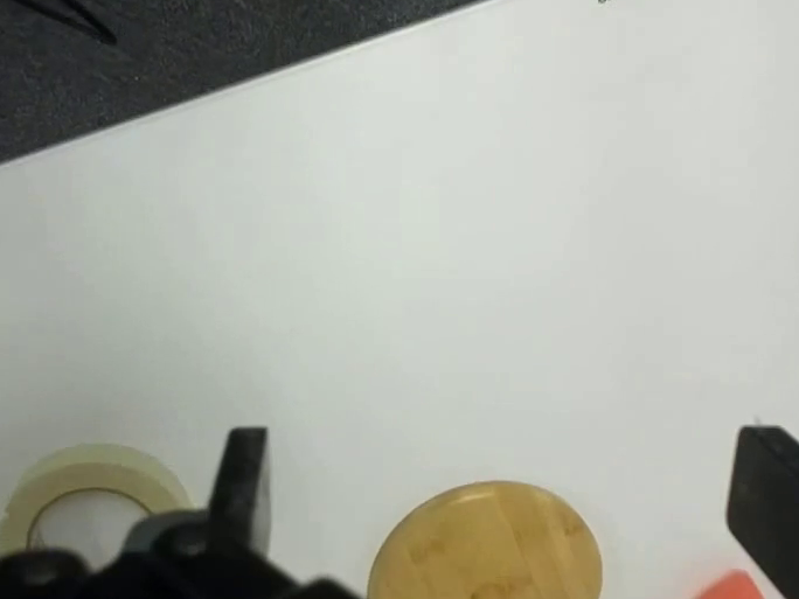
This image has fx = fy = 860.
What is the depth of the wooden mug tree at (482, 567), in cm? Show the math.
Actual size ≈ 16.1 cm
Edges: (368, 581), (601, 554)
Size in pixels = √((601 − 368)² + (581 − 554)²) = 235 px
Distance = focal length × actual size ÷ size in pixels = 860 × 16.1 ÷ 235 = 58.9 cm
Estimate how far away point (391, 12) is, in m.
1.190
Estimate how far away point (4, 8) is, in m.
1.134
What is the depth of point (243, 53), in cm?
118.1
